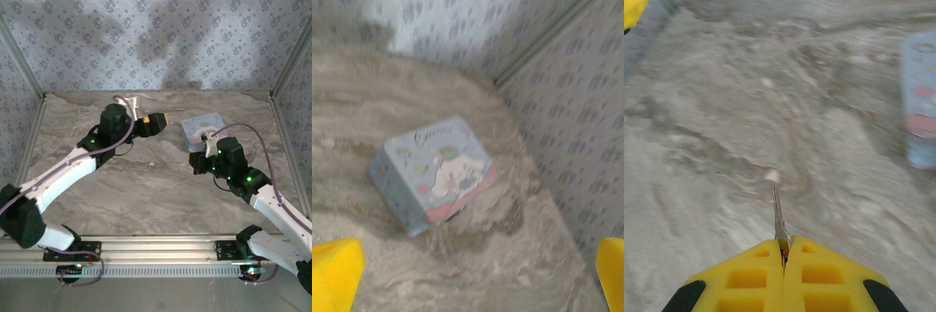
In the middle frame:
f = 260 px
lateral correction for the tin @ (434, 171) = left
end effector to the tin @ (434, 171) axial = 244 millimeters
